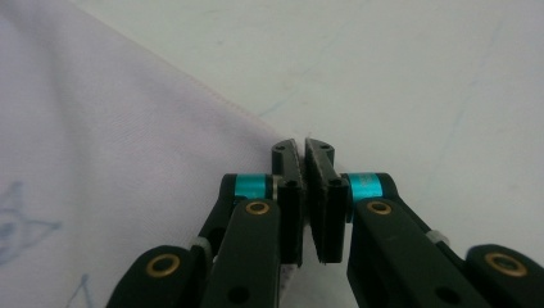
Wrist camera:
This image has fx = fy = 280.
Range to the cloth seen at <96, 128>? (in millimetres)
124mm
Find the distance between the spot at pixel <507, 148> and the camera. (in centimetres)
12.3cm
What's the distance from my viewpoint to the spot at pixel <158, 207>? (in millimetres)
109mm
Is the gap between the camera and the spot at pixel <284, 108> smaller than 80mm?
no
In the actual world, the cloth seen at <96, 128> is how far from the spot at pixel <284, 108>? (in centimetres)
8.5cm
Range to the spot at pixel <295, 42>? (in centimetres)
14.9cm
